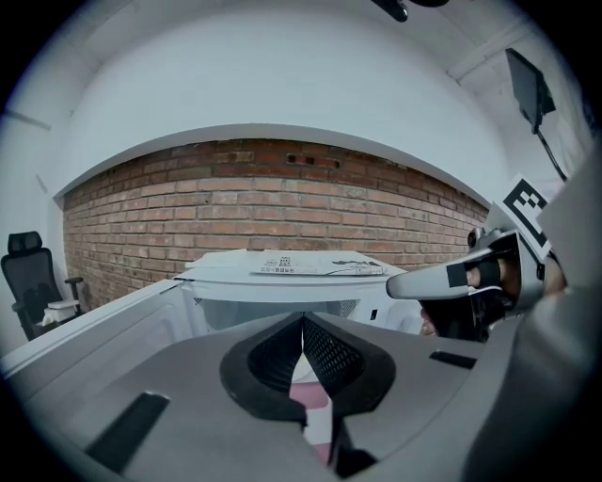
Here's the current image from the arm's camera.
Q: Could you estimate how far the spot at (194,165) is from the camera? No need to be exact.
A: 48 centimetres.
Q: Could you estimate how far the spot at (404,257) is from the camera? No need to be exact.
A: 63 centimetres.
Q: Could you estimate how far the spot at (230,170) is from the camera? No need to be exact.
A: 50 centimetres.
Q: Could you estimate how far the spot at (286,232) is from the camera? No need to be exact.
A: 55 centimetres.
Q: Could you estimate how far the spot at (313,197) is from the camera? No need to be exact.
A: 55 centimetres.
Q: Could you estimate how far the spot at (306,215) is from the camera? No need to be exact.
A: 56 centimetres.
